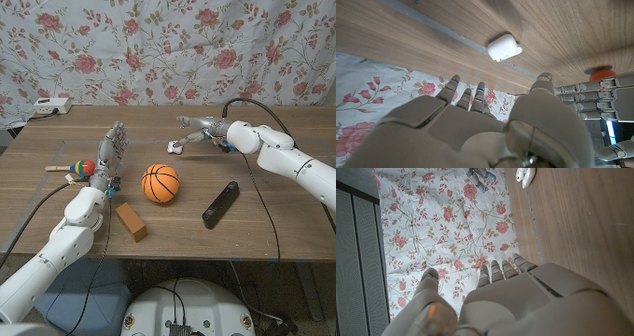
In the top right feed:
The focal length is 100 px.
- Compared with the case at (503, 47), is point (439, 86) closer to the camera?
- no
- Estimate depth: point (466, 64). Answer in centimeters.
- That's 31.1 cm.
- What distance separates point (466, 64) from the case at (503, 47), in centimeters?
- Best guess: 15.1 cm.
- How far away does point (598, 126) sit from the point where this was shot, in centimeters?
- I'd estimate 131.5 cm.
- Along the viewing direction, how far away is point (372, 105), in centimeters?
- That's 30.8 cm.
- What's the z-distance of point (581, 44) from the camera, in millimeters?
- I'd say 211 mm.
